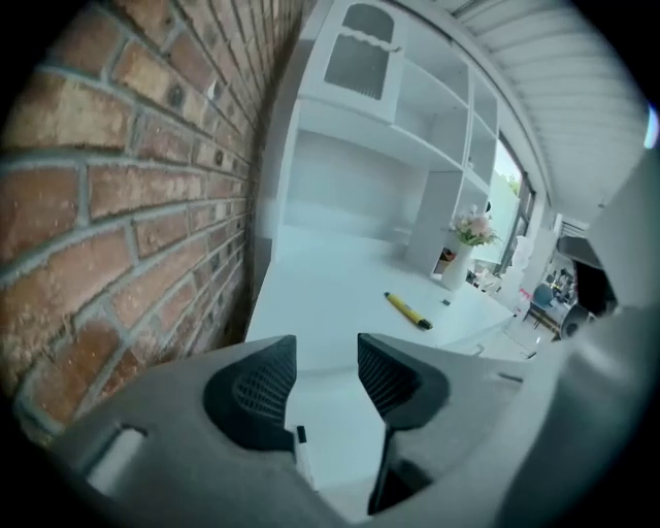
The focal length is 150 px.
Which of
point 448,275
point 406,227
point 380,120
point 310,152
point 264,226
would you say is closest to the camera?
point 380,120

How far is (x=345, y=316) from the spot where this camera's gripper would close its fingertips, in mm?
227

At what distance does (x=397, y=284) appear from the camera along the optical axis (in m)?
0.53

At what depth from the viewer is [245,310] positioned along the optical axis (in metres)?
0.69

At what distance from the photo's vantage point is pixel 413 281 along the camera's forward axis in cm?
58.3

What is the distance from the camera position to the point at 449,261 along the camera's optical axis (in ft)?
2.28

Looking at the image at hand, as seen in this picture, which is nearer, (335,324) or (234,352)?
(234,352)

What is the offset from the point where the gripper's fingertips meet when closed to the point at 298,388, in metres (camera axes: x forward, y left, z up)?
(0.066, 0.049, -0.123)

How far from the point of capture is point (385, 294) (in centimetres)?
44.0

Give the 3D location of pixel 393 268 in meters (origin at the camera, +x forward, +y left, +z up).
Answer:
(0.669, -0.292, -0.040)

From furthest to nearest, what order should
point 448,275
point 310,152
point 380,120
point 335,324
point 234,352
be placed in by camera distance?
point 310,152 → point 448,275 → point 380,120 → point 335,324 → point 234,352

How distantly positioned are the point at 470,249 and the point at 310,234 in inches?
27.21

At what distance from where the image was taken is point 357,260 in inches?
26.97

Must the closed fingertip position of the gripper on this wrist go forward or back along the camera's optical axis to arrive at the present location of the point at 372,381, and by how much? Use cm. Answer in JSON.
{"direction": "back", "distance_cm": 3.5}

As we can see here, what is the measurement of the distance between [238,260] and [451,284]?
85.5 centimetres

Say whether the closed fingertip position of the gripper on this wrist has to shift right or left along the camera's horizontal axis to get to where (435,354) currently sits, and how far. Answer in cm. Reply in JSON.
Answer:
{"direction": "right", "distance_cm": 3.9}

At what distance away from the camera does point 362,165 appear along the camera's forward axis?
724mm

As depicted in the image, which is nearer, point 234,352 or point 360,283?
point 234,352

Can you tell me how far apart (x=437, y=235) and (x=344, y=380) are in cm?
72.7

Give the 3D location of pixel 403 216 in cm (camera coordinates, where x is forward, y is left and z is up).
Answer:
(89.0, -46.6, 27.2)

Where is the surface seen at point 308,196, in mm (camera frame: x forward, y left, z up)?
(731, 97, 313)

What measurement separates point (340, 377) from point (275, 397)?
0.17 metres

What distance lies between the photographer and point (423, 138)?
63.7 cm

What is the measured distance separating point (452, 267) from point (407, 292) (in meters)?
0.28

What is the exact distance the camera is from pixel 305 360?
209 mm

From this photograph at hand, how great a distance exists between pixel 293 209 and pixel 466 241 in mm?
780

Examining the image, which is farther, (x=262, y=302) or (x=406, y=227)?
(x=406, y=227)
